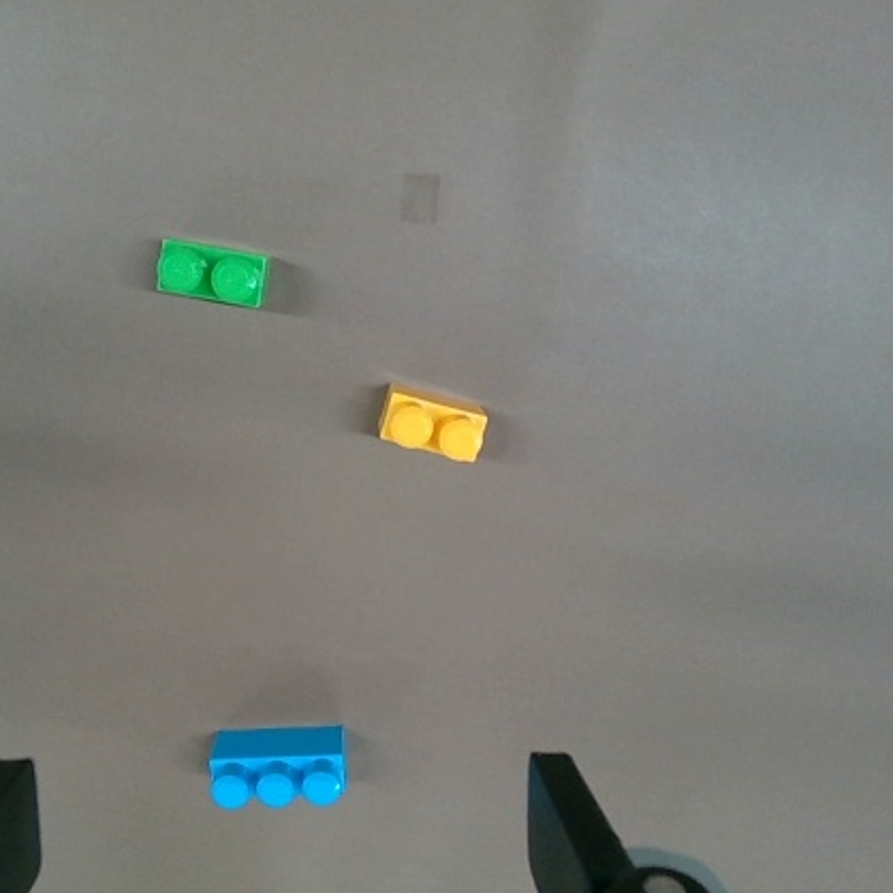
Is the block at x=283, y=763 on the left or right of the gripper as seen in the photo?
I'd say left.

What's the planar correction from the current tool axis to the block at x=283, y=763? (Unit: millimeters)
You'd move 30 millimeters to the left and 189 millimeters down.

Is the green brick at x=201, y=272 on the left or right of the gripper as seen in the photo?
I'd say left.

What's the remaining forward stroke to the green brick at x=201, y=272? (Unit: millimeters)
I'd say 337 millimeters.

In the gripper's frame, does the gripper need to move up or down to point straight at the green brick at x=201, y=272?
It's up.

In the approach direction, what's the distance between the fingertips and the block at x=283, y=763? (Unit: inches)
Around 15.8 inches to go.

